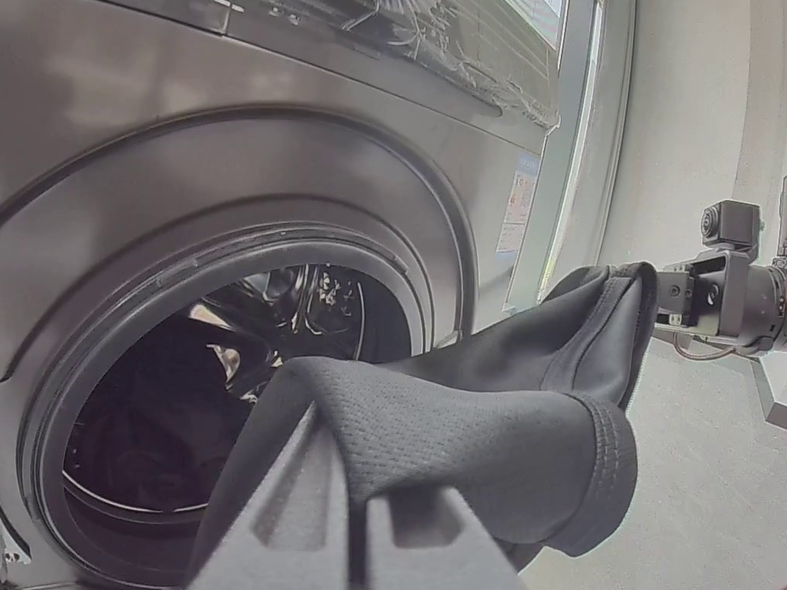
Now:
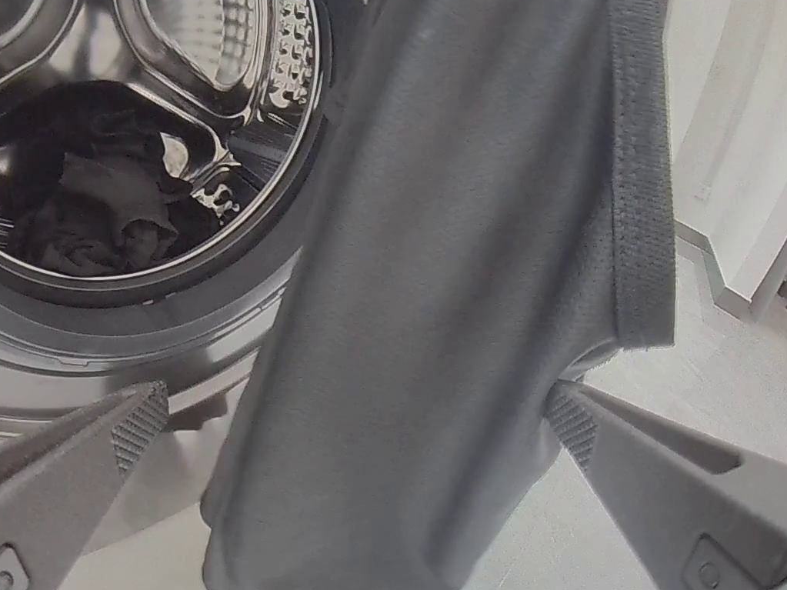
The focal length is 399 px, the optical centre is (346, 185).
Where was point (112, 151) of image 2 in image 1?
[182, 383]
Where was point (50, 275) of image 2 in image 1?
[143, 512]
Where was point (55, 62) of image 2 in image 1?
hidden
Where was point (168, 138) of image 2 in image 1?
[225, 351]
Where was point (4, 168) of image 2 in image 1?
hidden
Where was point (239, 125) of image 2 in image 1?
[288, 332]
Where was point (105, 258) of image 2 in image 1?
[184, 491]
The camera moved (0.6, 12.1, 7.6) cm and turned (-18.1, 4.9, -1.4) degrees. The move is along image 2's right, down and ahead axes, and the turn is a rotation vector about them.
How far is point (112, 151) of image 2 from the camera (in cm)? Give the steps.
In image 1: (182, 383)
Lens distortion: too large to triangulate
Depth by eye ≈ 36.5 cm
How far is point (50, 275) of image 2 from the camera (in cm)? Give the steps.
In image 1: (143, 512)
Lens distortion: too large to triangulate
Depth by eye ≈ 24.2 cm
